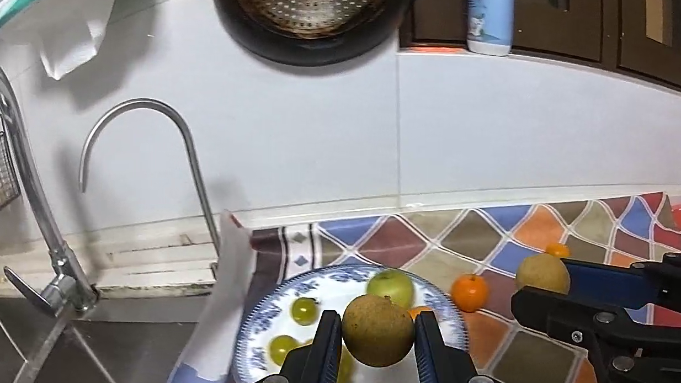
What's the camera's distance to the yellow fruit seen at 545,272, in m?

0.144m

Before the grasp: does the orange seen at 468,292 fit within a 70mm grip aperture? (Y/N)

Y

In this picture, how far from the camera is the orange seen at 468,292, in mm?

333mm

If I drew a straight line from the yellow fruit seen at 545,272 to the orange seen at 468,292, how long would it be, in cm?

19.4cm

